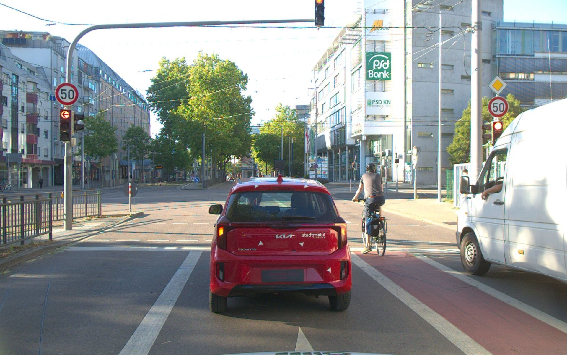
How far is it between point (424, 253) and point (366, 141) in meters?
66.6

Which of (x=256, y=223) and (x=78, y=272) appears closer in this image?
(x=256, y=223)

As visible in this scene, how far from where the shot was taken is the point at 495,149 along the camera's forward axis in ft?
24.3

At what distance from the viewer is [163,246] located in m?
10.3

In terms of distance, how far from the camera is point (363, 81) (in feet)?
219

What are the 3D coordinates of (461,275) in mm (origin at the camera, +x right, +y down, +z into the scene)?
(2802, 1548, 7702)

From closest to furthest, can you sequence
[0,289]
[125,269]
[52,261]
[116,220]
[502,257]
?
[0,289]
[502,257]
[125,269]
[52,261]
[116,220]

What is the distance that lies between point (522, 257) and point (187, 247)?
6497mm

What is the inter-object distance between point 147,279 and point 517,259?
534cm

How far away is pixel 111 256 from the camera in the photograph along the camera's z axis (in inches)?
354

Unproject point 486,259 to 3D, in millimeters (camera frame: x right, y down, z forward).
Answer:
(3177, 1282, 7625)

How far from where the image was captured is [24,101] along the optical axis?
6606 centimetres

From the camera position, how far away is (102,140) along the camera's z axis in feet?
204

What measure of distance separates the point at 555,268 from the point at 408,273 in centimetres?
229

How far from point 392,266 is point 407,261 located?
0.69 m

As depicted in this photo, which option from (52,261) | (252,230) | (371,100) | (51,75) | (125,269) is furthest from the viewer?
(51,75)

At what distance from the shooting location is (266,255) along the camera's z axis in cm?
504

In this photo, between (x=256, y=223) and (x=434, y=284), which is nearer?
(x=256, y=223)

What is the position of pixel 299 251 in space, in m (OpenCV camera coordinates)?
(0.12, 0.78, 5.09)

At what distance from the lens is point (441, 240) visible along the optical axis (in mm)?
12011

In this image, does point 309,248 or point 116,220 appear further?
point 116,220

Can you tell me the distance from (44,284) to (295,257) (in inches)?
156

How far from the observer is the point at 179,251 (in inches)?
379
